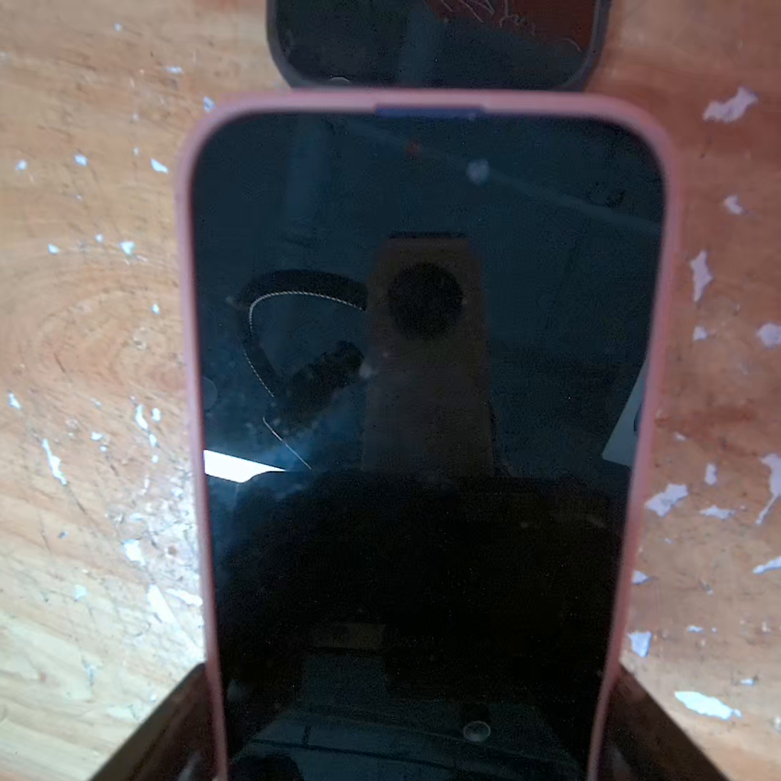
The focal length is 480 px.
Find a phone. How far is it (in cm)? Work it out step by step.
Pixel: (339, 42)
Edges: (269, 45), (601, 45)
Span in pixels = 601 - 269 = 332 px
Physical span ~ 7.5 cm
Distance = focal length * physical span / span in pixels = 480 * 7.5 / 332 = 10.8 cm
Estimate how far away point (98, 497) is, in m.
0.134
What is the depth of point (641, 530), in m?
0.122
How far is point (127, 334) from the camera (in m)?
0.128
